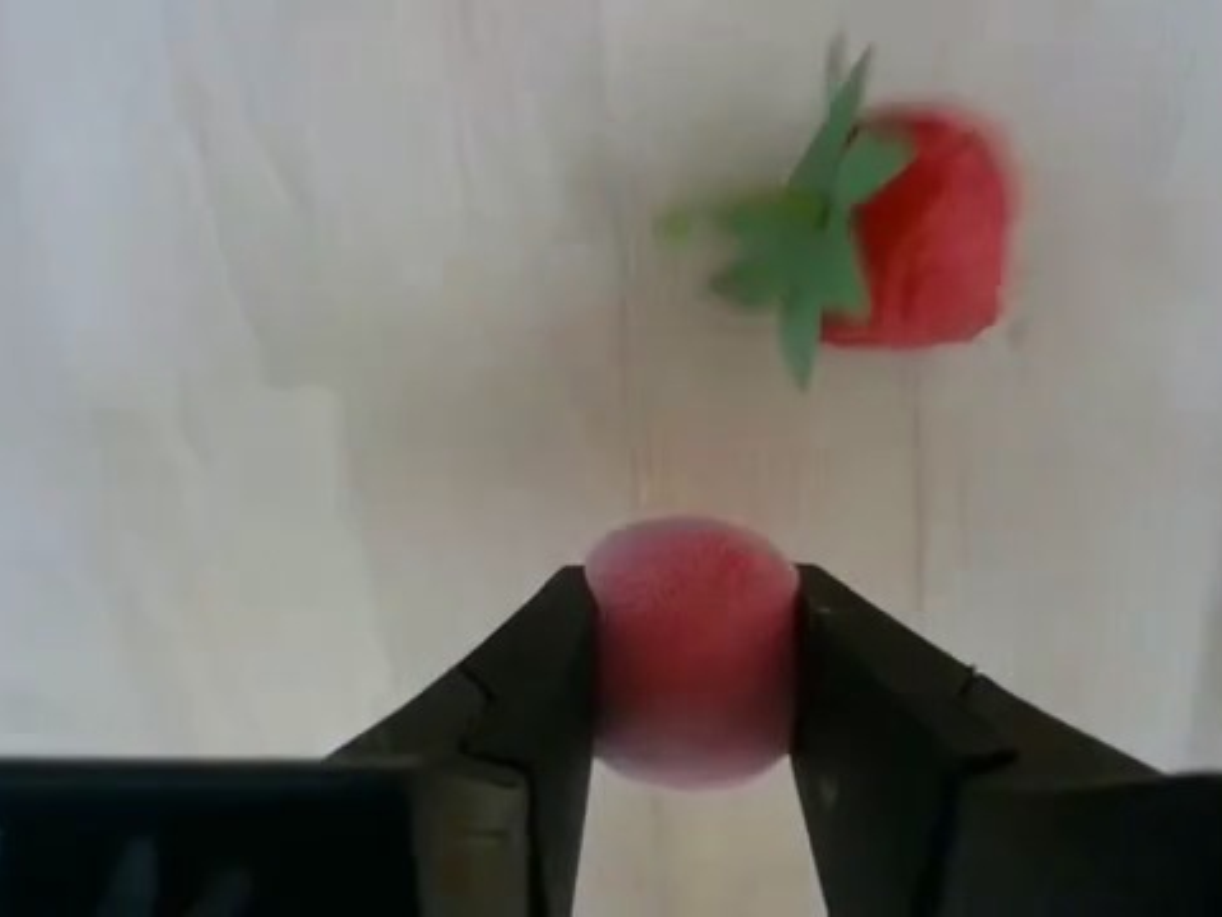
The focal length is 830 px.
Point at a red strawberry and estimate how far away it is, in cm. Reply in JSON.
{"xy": [930, 225], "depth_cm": 9.4}
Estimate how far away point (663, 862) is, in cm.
15.0
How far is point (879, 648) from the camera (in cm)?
7.9
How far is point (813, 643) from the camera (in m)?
0.086
